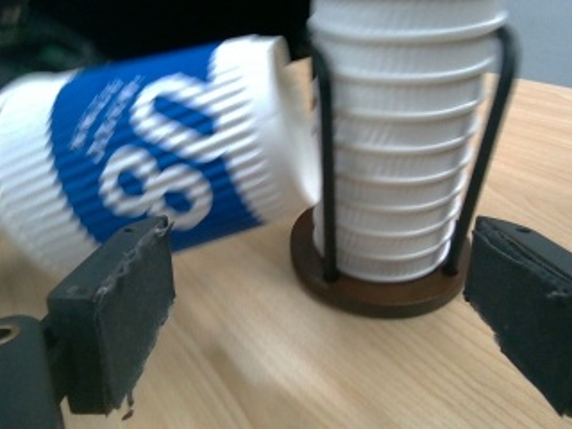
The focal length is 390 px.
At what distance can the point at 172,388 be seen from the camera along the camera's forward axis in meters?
0.176

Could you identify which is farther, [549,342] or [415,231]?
[415,231]

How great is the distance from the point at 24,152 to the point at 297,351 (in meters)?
0.140

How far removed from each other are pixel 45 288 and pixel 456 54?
0.824 feet

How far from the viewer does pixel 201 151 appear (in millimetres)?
105

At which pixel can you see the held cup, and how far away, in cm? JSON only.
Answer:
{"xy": [140, 161], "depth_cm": 10.8}

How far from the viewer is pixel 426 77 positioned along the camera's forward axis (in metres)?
0.143

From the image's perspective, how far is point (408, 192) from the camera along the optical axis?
17.3cm

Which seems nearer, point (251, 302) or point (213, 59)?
point (213, 59)

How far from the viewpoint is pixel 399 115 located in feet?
0.496

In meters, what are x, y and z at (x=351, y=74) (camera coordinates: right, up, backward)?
(0.025, 0.054, -0.150)

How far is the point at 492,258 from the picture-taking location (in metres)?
0.086

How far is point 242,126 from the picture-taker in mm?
103

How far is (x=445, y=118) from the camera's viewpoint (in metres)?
0.155

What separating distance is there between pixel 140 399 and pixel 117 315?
129 millimetres

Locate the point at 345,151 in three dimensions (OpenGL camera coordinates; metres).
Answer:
(0.026, 0.028, -0.171)

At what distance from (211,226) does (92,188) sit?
36mm

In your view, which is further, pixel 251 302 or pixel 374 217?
pixel 251 302
